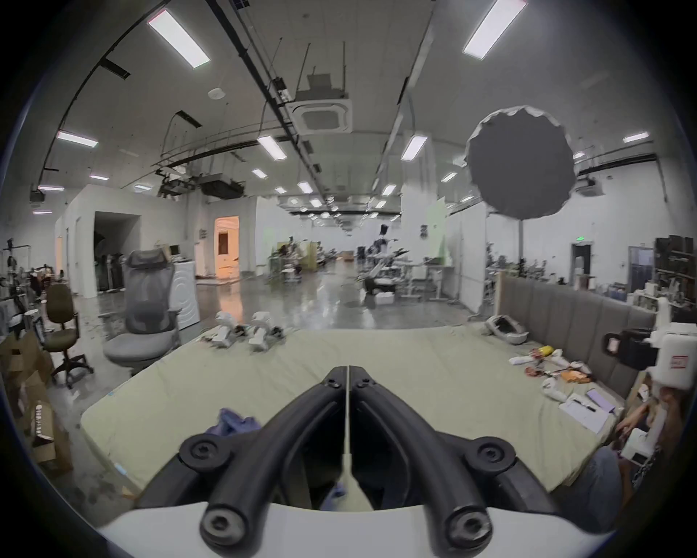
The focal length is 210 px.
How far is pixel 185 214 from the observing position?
5.845m

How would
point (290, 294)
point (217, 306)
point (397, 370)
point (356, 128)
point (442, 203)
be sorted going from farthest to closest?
point (356, 128), point (290, 294), point (442, 203), point (217, 306), point (397, 370)

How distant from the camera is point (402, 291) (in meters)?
4.605

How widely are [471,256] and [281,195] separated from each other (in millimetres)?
7009

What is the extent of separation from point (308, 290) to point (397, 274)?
7.420ft

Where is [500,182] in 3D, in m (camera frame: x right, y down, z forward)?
(1.019, -0.655, 1.043)

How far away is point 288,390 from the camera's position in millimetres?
632

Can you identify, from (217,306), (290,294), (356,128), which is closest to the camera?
(217,306)

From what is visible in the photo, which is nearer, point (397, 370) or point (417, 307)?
point (397, 370)

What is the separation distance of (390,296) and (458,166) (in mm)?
6334

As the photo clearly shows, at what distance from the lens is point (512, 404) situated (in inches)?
18.20

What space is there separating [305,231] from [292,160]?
9.215ft

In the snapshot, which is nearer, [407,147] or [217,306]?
[217,306]

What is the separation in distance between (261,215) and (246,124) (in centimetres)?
328.9

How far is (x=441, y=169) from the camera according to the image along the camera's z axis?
21.243 feet

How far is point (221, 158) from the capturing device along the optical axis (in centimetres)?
565.0

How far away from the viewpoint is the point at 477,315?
2.762 metres

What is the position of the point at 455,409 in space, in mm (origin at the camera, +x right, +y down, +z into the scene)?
(336, 408, 510)

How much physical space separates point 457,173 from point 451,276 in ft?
16.574

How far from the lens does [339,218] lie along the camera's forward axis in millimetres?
7497

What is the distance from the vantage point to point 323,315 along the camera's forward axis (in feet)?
10.387

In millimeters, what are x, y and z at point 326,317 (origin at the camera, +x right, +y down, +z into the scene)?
(-326, 557, 3042)
